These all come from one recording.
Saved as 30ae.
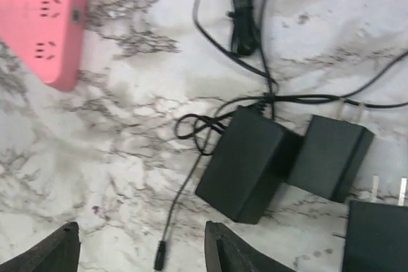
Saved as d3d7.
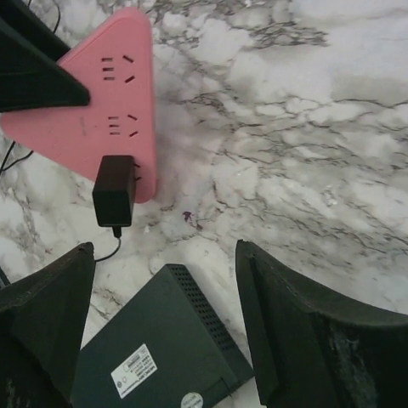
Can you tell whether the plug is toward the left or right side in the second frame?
left

